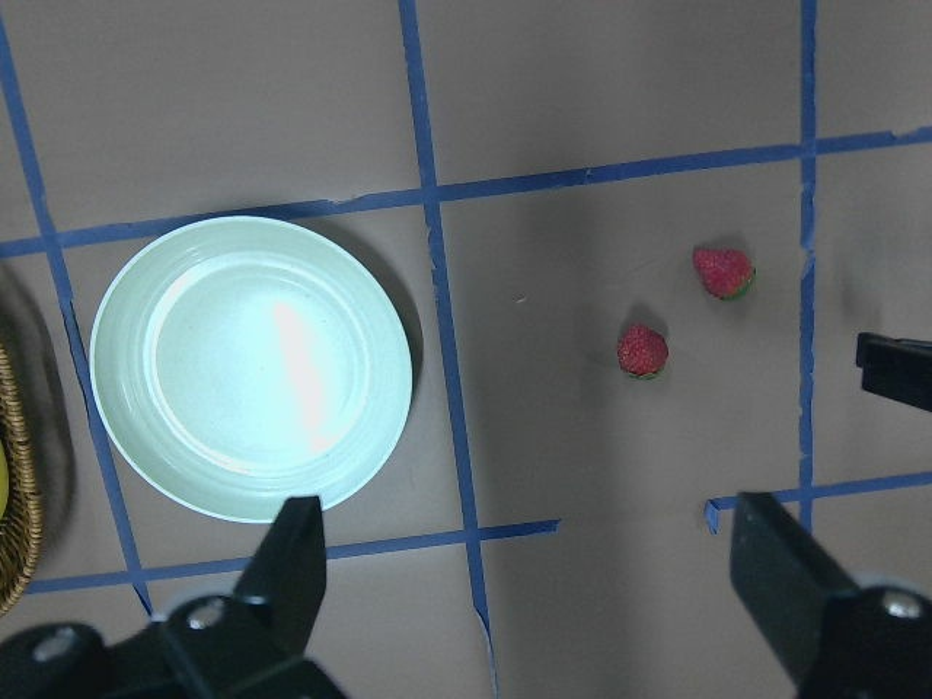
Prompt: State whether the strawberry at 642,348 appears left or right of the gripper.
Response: right

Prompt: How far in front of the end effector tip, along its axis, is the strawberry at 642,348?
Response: approximately 27.0 cm

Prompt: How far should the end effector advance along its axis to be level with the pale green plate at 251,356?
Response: approximately 27.7 cm

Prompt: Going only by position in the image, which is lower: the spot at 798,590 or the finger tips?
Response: the spot at 798,590

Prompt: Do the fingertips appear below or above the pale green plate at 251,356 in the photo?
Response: below

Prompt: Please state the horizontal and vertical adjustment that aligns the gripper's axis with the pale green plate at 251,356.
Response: left: 16.4 cm, then down: 2.5 cm

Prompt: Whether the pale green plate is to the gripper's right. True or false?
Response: false

